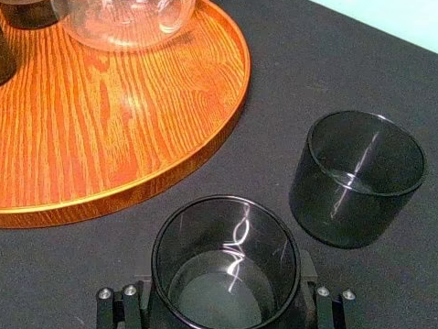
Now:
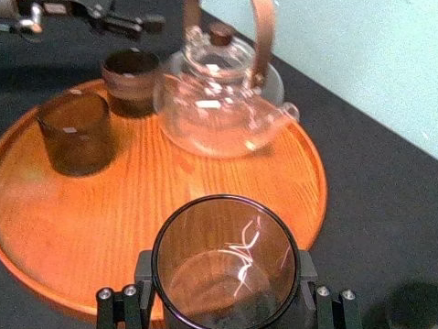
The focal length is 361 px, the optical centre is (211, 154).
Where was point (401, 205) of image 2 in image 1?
[329, 68]
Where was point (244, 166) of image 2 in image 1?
[164, 55]
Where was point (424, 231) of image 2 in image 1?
[353, 87]
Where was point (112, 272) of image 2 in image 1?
[28, 177]
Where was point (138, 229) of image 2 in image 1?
[53, 132]
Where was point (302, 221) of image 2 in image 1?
[229, 96]
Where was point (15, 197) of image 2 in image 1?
out of view
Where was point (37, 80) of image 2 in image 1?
out of view
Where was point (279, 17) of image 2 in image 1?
out of view
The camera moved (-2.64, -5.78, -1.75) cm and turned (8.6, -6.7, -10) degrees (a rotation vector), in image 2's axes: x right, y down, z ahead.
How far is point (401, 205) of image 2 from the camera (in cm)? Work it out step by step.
Match in image 1: (329, 68)
Lens distortion: small
With the camera's turn undone = (329, 68) rotated by (-8.6, 6.7, 10) degrees = (384, 147)
Shift in y = 147 - 205 = -58 px
Pixels from centre = 147 - 154 = -7 px
Depth = (focal length * move down - pixels from centre * move ahead) / shift = (361 * (-5.78) - (-7) * (-1.75)) / (-58) = (-2086.58 - 12.25) / (-58) = -2098.83 / (-58) = 36.2 cm
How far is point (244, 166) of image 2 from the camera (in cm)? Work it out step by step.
Match in image 1: (164, 55)
Lens distortion: small
With the camera's turn undone = (164, 55) rotated by (-8.6, 6.7, 10) degrees = (220, 109)
Shift in y = 109 - 166 = -57 px
Pixels from centre = 109 - 154 = -45 px
Depth = (focal length * move down - pixels from centre * move ahead) / shift = (361 * (-5.78) - (-45) * (-1.75)) / (-57) = (-2086.58 - 78.75) / (-57) = -2165.33 / (-57) = 38.0 cm
